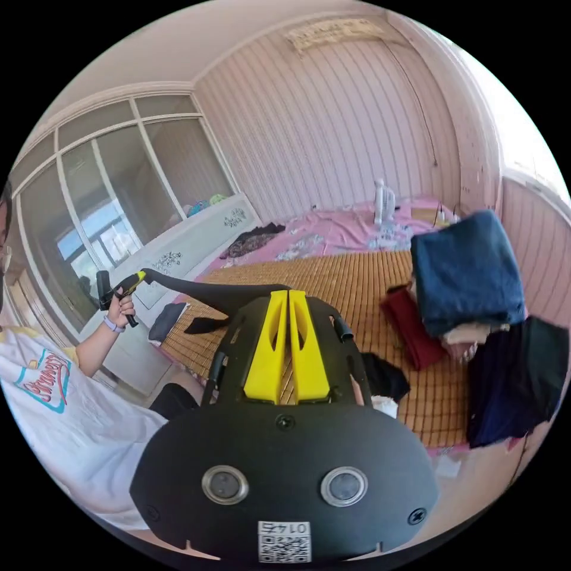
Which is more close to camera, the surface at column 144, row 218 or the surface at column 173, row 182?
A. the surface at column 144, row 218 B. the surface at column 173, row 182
A

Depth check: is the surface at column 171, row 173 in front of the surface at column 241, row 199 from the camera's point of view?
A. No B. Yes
B

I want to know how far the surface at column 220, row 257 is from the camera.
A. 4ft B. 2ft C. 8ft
C

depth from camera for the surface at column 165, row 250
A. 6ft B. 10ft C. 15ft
A

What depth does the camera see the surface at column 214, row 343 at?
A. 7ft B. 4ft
B

